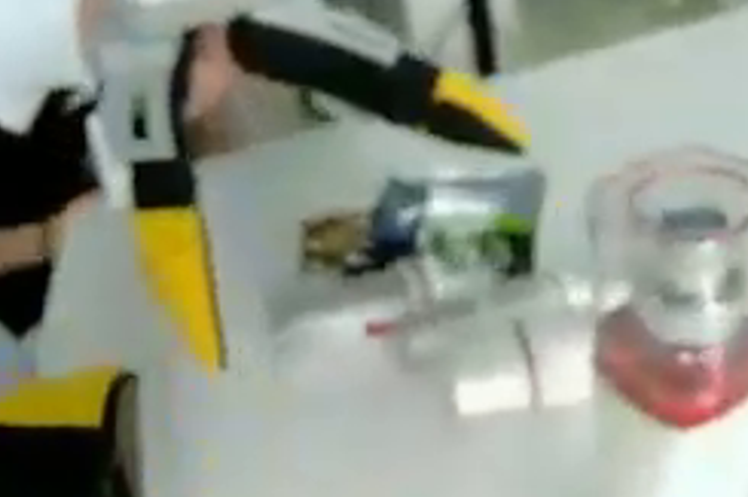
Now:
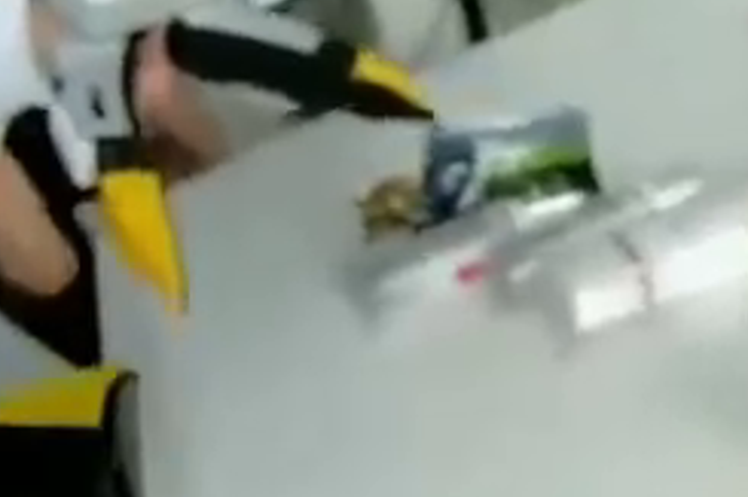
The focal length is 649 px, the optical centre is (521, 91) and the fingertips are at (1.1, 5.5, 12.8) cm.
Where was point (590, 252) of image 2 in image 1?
[489, 337]
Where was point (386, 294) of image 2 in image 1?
[296, 335]
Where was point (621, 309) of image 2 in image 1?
[508, 403]
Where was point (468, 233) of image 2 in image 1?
[387, 288]
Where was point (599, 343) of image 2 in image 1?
[486, 431]
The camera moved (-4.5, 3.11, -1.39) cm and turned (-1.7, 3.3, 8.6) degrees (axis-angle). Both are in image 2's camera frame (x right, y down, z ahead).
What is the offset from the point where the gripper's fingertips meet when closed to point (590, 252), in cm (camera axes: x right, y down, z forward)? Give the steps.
Match in image 1: (489, 337)
Lens distortion: small
With the camera's turn undone = (489, 337) rotated by (1.7, -3.3, -8.6) degrees = (488, 321)
Shift in x = 488 - 590 = -102 px
Pixels from centre = 488 - 521 = -33 px
Depth = (focal length * move right - pixels from centre * move ahead) / shift = (649 * (-4.5) - (-33) * (-1.39)) / (-102) = (-2920.5 - 45.87) / (-102) = -2966.37 / (-102) = 29.1 cm
Right of the camera ~ 3.2 cm
Down from the camera ~ 7.4 cm
Offset = (right, down, depth) - fingertips = (3.2, 7.4, 29.1) - (1.1, 5.5, 12.8) = (2.1, 1.9, 16.3) cm
Between the fingers? no
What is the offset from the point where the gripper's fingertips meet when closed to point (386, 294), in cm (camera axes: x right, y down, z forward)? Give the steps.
Match in image 1: (296, 335)
Lens distortion: too large to triangulate
Depth by eye ~ 32.5 cm
Right of the camera ~ -7.1 cm
Down from the camera ~ 10.7 cm
Offset = (right, down, depth) - fingertips = (-7.1, 10.7, 32.5) - (1.1, 5.5, 12.8) = (-8.2, 5.2, 19.7) cm
Between the fingers? no
